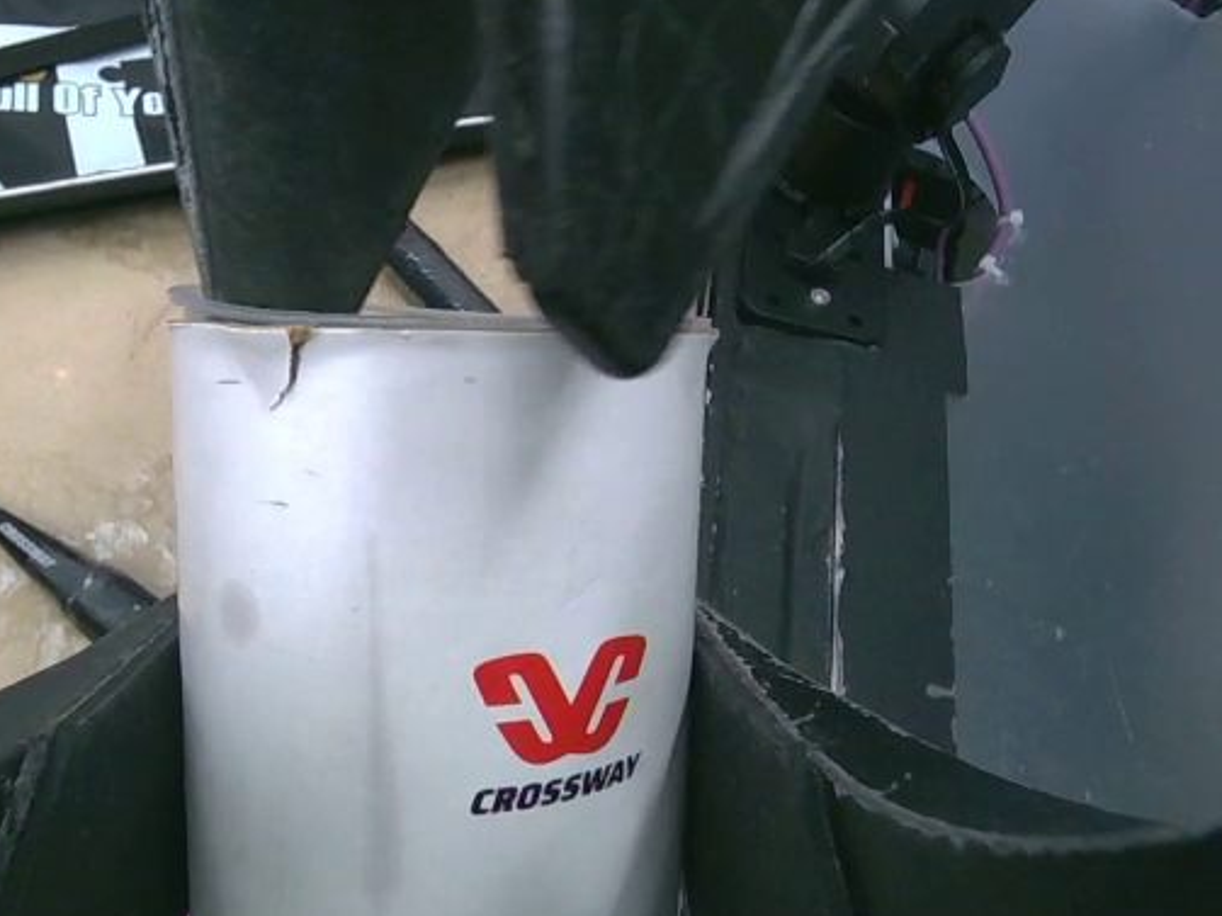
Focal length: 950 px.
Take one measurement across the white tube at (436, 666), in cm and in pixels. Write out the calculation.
Physical size: about 5.6 cm
Endpoints: (183, 666), (688, 666)
Size in the image = 688 - 183 = 505 px
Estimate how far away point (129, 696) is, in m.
0.099
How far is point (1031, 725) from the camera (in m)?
0.368
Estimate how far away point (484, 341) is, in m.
0.086
